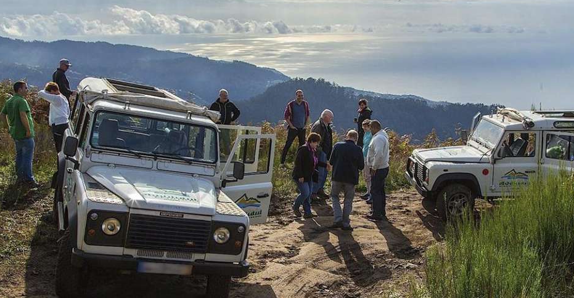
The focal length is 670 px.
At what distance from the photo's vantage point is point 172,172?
26.7 feet

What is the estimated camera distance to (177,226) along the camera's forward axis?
691 cm

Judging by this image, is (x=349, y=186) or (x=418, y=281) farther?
(x=349, y=186)

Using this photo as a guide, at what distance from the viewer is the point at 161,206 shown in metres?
6.83

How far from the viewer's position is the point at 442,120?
74.6 meters

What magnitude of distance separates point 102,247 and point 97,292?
119cm

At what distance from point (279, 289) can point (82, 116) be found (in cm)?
345

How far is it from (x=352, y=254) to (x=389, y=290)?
1851 millimetres

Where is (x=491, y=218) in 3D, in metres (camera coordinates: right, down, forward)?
(2.58, 0.88, 8.36)

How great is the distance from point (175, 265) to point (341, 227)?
492cm

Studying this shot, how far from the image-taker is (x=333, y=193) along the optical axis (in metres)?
11.3

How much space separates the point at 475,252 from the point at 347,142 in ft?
14.5

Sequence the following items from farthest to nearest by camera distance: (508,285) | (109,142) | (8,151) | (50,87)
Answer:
(8,151) → (50,87) → (109,142) → (508,285)

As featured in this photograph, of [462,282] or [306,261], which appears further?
[306,261]

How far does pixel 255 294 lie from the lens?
8.20 meters

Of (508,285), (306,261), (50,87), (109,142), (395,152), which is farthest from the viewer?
(395,152)

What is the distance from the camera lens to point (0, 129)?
14567 millimetres

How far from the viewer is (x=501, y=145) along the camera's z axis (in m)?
12.0

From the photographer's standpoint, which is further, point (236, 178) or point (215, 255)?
point (236, 178)

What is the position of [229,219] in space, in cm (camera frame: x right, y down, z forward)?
(-61, 75, 710)

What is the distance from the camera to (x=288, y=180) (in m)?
14.7

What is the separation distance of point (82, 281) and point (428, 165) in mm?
6752

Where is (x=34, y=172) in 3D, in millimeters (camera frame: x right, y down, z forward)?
(-4898, 451, 13233)
